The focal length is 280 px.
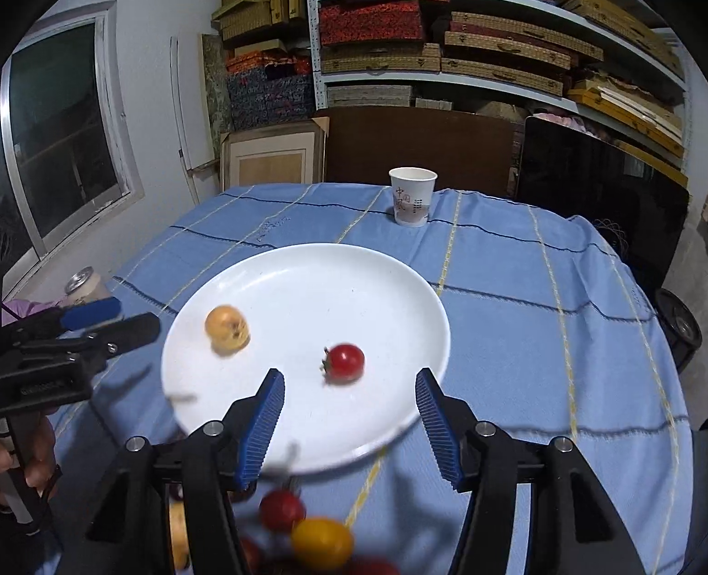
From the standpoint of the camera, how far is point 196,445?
6.0cm

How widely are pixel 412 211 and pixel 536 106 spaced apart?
1086 mm

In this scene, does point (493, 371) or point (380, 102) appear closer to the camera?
point (493, 371)

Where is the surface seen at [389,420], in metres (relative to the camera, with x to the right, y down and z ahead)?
(0.024, 0.087, 0.171)

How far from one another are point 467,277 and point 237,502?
335 mm

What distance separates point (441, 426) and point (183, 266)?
0.430 metres

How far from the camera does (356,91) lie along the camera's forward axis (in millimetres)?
1080

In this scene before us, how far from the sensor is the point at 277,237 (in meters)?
0.427

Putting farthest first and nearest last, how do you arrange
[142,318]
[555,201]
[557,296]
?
[555,201]
[557,296]
[142,318]

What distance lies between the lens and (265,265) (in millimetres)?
321

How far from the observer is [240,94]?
1248 mm

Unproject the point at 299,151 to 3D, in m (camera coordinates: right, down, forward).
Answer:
(-0.257, -0.652, 1.219)

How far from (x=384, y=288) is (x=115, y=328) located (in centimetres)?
24.5

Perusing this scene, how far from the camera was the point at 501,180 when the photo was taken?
1.037 metres

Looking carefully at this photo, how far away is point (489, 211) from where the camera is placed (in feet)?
1.544

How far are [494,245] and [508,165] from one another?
2.886 ft

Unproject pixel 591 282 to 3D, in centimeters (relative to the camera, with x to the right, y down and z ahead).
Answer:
(33.0, -1.3, 29.0)

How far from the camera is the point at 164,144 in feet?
3.460

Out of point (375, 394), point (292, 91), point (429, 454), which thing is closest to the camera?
point (429, 454)

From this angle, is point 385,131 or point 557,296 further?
point 385,131

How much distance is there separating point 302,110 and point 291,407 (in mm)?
1457

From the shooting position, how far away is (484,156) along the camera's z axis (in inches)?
39.77

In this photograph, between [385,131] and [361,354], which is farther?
[385,131]
